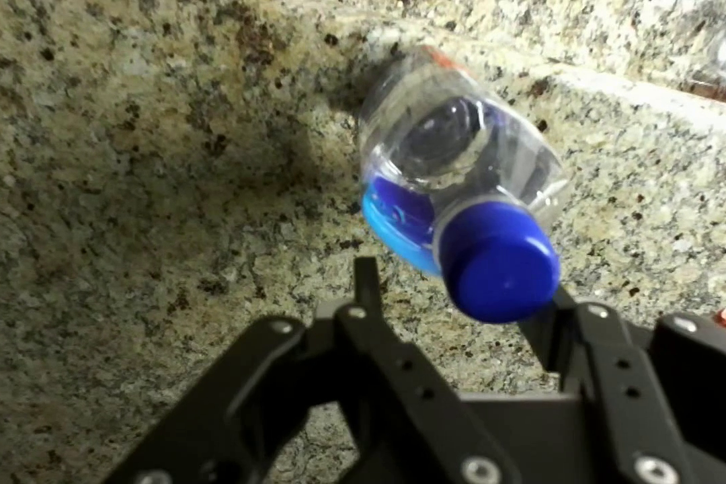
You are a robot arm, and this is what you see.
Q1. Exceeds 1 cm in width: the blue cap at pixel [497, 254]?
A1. yes

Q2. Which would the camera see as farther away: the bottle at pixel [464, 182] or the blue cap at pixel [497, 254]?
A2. the bottle

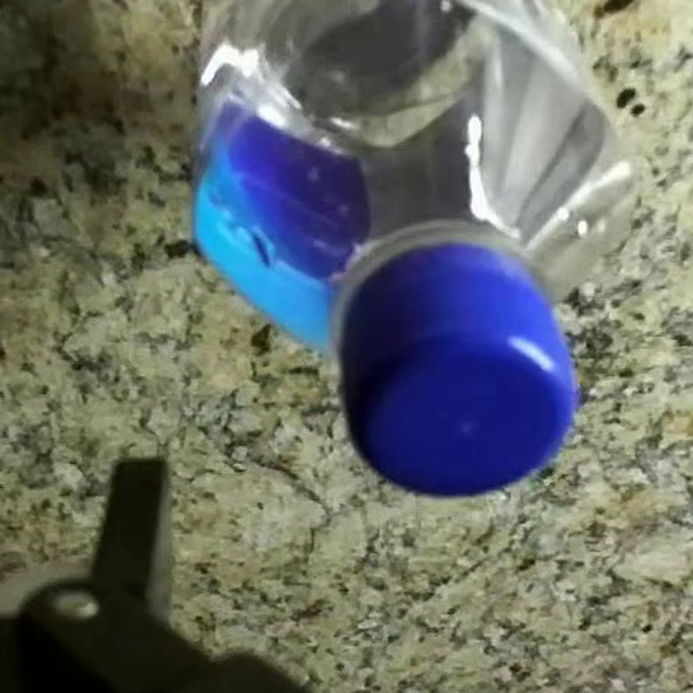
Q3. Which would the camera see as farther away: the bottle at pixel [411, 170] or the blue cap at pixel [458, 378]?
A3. the bottle

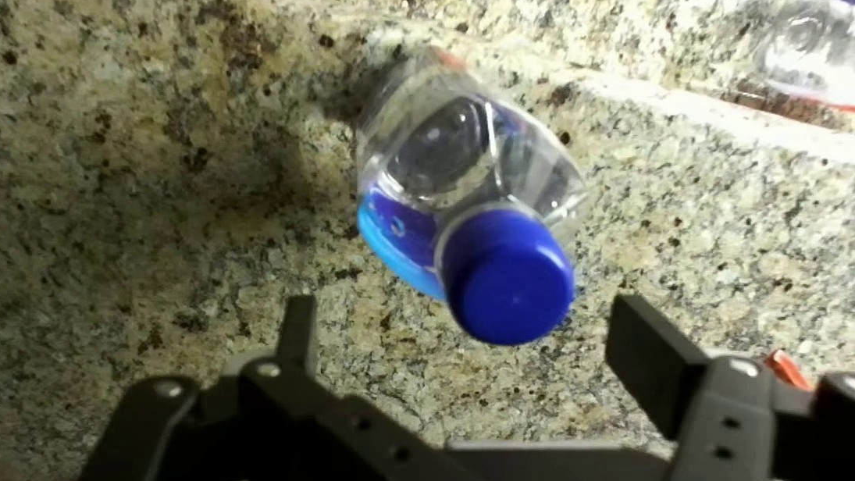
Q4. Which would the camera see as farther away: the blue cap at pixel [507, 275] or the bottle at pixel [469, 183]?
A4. the bottle

